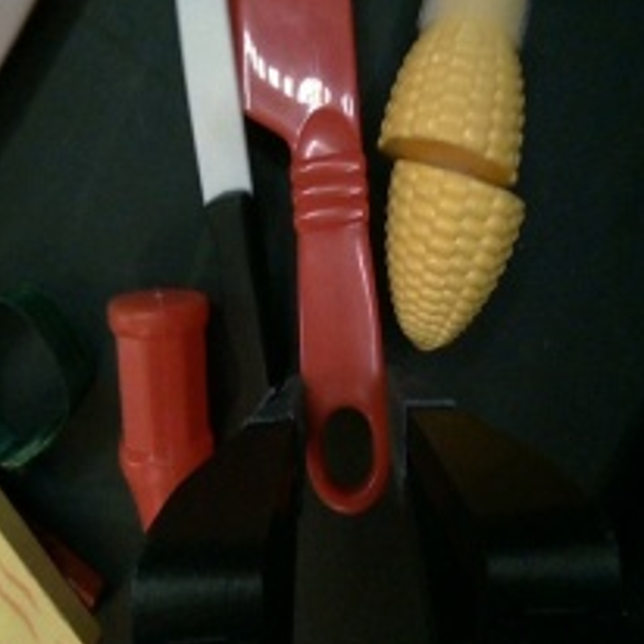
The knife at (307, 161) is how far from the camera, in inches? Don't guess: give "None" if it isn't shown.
5.6 inches.

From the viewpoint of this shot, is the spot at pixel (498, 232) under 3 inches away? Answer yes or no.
No.

